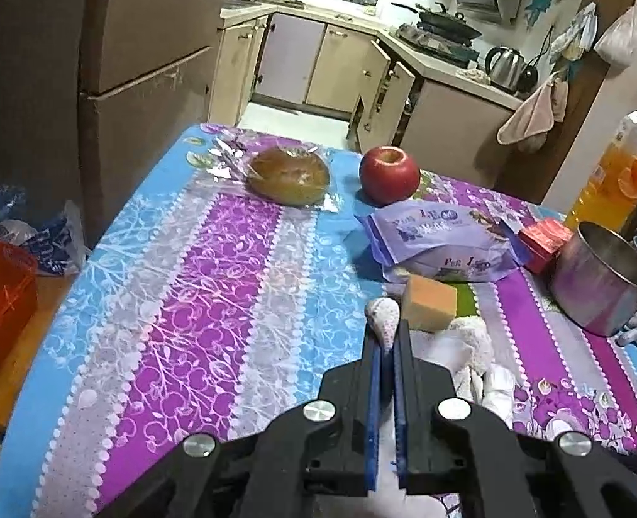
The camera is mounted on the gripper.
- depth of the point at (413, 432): 8 cm.
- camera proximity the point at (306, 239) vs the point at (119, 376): The point at (119, 376).
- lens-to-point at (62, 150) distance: 55 cm.
